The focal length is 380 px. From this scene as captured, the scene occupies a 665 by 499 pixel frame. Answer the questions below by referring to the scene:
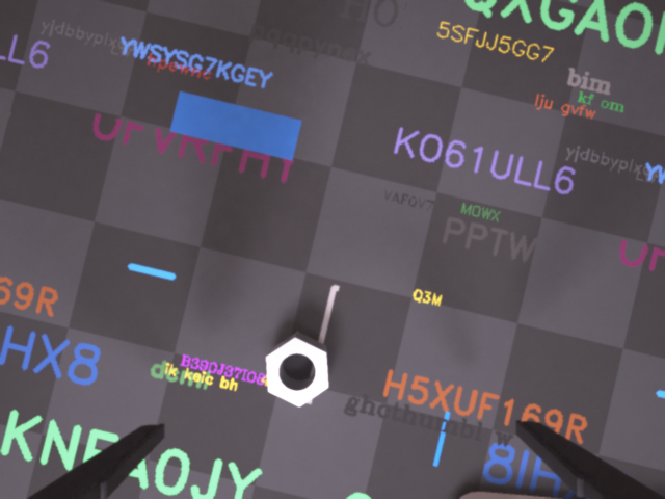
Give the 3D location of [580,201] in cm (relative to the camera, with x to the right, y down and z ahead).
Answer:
(8.8, -1.7, 13.3)

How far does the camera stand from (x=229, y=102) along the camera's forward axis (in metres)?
0.13

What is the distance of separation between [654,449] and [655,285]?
5.8 centimetres

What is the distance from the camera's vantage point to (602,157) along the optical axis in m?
0.13

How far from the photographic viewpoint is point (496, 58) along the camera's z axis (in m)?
0.13

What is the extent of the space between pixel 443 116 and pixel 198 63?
8.8cm

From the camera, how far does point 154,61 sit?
13.3 centimetres

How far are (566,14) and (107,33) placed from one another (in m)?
0.16

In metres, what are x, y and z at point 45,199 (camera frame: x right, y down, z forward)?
(-0.101, -0.018, 0.133)

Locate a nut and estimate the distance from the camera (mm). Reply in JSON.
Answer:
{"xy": [287, 383], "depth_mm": 126}

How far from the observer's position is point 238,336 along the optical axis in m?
0.13

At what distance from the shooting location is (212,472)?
0.433ft

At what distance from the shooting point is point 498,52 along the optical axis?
134 millimetres

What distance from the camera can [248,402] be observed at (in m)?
0.13
